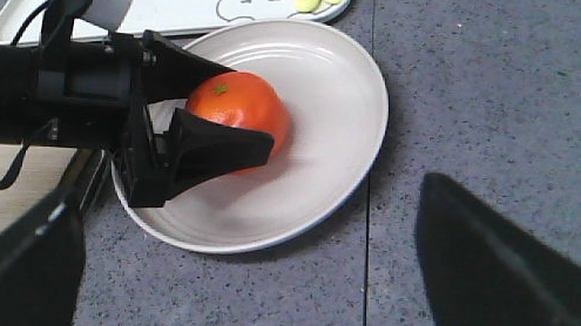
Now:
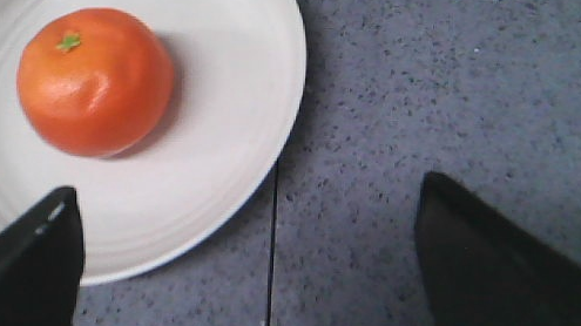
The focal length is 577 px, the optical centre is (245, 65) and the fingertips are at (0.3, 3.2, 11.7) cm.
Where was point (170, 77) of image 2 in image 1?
[286, 123]
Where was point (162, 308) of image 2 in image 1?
[285, 281]
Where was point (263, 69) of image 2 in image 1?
[355, 119]
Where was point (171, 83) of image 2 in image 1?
[287, 127]
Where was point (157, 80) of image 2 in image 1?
[277, 121]
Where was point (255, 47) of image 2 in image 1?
[349, 105]
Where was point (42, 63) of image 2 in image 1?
[202, 100]
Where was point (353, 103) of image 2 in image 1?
[426, 143]
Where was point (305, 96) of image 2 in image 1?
[387, 138]
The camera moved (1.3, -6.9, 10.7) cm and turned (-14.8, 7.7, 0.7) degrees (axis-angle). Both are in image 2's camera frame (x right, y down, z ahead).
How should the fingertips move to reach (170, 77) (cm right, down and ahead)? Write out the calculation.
In image 1: (286, 123)
Lens distortion: small
Without the rotation = (286, 123) rotated by (14.8, -7.7, -0.7) degrees = (208, -27)
Shift in y = -27 − 77 = -104 px
Pixels from centre = -27 − 65 = -92 px
Depth = (focal length × move down − pixels from centre × move ahead) ÷ shift = (577 × (-6.9) − (-92) × 10.7) ÷ (-104) = (-3981.3 − (-984.4)) ÷ (-104) = -2996.9 ÷ (-104) = 28.8 cm
Right of the camera = (x − centre x) × depth ÷ focal length = (170 − 245) × 28.8 ÷ 577 = -3.7 cm
Down from the camera = (y − centre y) × depth ÷ focal length = (77 − 65) × 28.8 ÷ 577 = 0.6 cm
Offset = (right, down, depth) − fingertips = (-3.7, 0.6, 28.8) − (0.3, 3.2, 11.7) = (-4.0, -2.6, 17.1) cm
If I closed now, would that point be between the fingertips? no
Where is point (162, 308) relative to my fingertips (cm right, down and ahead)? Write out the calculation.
In image 1: (285, 281)
Lens distortion: small
Without the rotation = (285, 281) rotated by (14.8, -7.7, -0.7) degrees = (208, 123)
Shift in y = 123 − 308 = -185 px
Pixels from centre = 123 − 65 = 58 px
Depth = (focal length × move down − pixels from centre × move ahead) ÷ shift = (577 × (-6.9) − 58 × 10.7) ÷ (-185) = (-3981.3 − 620.6) ÷ (-185) = -4601.9 ÷ (-185) = 24.9 cm
Right of the camera = (x − centre x) × depth ÷ focal length = (162 − 245) × 24.9 ÷ 577 = -3.6 cm
Down from the camera = (y − centre y) × depth ÷ focal length = (308 − 65) × 24.9 ÷ 577 = 10.5 cm
Offset = (right, down, depth) − fingertips = (-3.6, 10.5, 24.9) − (0.3, 3.2, 11.7) = (-3.9, 7.3, 13.2) cm
If I closed now, would that point be between the fingertips? no
